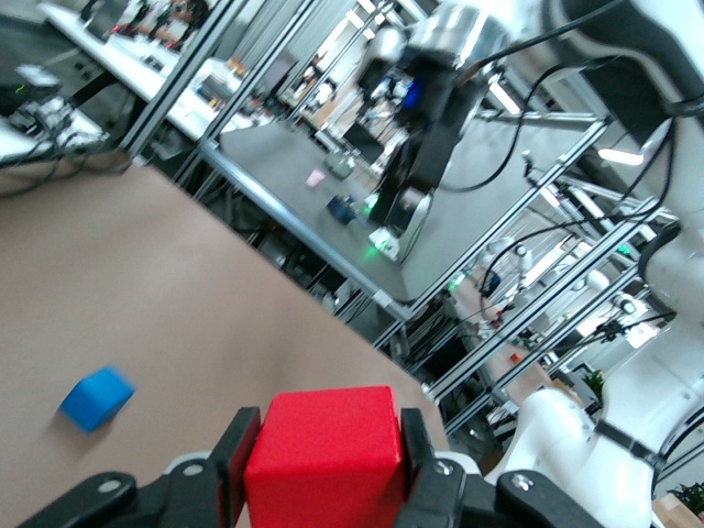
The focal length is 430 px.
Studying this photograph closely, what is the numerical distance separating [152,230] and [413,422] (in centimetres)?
95.3

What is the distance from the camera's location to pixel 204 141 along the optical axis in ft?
5.690

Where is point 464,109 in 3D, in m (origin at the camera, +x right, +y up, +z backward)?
(0.116, 0.168, -0.449)

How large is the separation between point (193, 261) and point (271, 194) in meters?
0.888

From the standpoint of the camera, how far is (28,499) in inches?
16.95

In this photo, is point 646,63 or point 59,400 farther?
point 59,400

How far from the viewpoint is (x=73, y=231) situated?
30.20 inches

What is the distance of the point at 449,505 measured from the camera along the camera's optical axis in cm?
9.4

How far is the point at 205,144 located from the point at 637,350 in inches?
64.25

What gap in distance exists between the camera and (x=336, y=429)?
5.71 inches

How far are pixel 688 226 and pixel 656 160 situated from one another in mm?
90

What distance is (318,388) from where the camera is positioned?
0.968 m

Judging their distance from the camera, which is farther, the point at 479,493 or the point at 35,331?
the point at 35,331

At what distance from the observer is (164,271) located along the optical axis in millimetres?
879

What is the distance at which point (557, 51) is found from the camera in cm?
43.9

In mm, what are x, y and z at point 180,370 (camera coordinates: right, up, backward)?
(-290, -168, -706)

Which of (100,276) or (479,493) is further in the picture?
(100,276)

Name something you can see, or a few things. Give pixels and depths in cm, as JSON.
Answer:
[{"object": "red block", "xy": [323, 447], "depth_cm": 13.6}]
